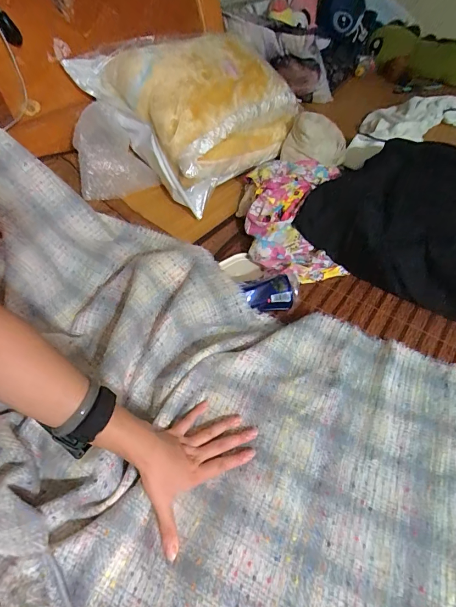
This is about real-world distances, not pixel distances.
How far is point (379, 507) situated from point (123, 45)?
981 millimetres

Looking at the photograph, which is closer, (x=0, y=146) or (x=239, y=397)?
(x=239, y=397)

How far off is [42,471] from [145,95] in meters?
0.740

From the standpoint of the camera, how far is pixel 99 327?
627 mm

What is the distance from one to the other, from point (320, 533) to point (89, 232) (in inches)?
25.15

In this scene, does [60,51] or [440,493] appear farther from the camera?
[60,51]

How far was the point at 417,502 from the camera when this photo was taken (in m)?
0.469

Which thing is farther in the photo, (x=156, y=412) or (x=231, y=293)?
(x=231, y=293)

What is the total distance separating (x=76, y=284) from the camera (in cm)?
67.9

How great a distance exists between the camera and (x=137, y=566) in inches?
16.83

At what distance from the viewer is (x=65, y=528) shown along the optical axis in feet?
1.470

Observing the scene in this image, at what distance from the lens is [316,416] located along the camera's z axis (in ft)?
1.781

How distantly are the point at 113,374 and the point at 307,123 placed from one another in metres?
0.729

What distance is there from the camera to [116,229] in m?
0.757

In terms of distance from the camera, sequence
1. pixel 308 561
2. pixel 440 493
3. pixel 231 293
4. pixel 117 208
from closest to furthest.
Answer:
pixel 308 561 → pixel 440 493 → pixel 231 293 → pixel 117 208

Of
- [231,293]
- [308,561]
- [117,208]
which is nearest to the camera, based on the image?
[308,561]

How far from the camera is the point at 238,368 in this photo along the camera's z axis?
0.586m

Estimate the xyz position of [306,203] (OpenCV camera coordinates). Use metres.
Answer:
(0.168, -0.214, 0.778)

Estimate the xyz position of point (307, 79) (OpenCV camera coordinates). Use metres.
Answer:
(0.240, -0.676, 1.097)

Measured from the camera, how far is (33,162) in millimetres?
667

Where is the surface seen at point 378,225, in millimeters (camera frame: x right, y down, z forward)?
(308, -160, 743)

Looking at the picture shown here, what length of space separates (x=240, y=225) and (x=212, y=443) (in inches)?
19.47

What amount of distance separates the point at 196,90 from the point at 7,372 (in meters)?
0.702
